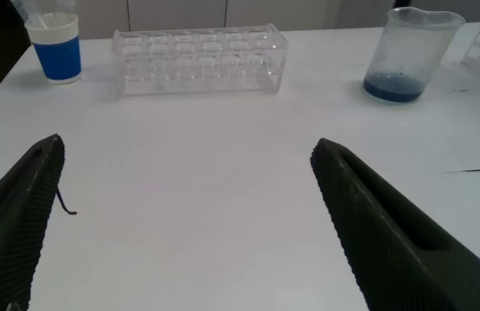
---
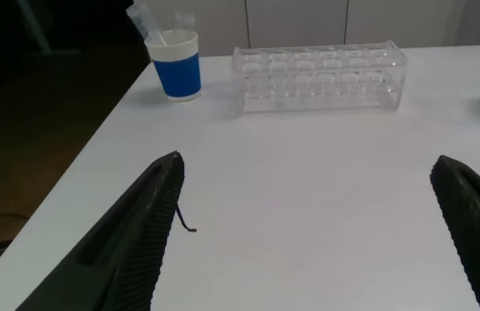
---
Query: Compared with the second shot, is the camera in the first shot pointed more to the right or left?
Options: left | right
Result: right
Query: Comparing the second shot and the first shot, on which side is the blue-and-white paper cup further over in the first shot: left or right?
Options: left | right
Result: left
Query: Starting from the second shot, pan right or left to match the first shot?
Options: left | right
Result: right
